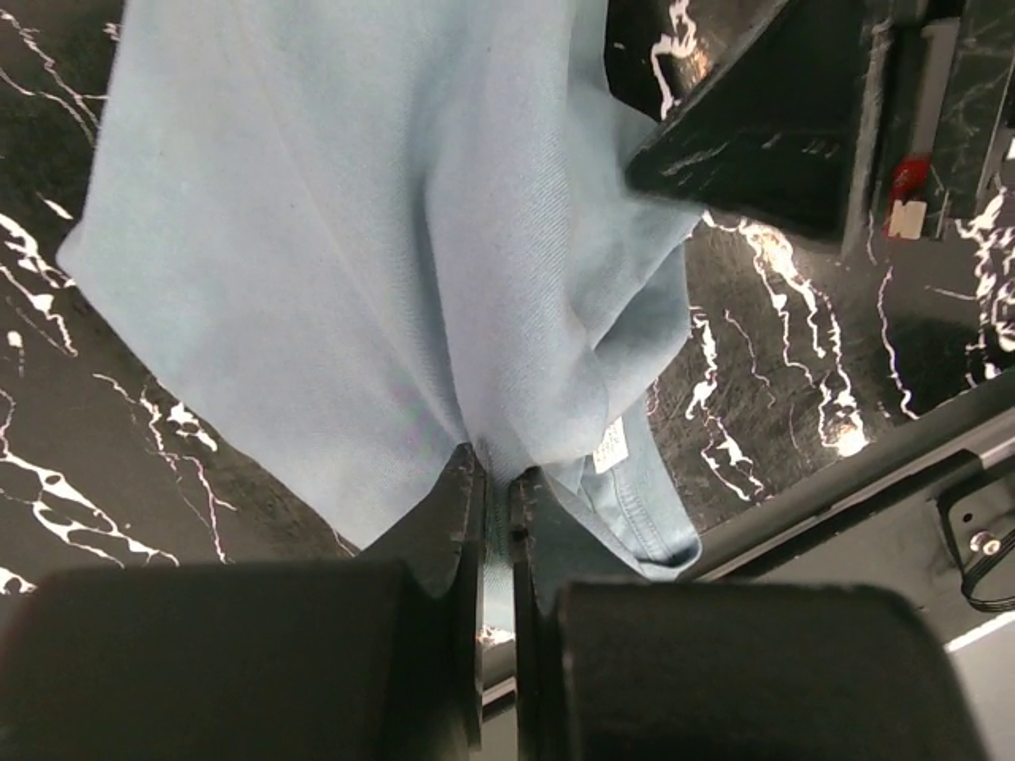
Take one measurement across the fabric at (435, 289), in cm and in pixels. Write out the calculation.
Physical span ≈ 24.3 cm
Opposite edges: (83, 289), (684, 289)
Apparent span = 684 − 83 = 601 px
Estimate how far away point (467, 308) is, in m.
0.156
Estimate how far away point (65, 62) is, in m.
0.230
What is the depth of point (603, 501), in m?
0.309
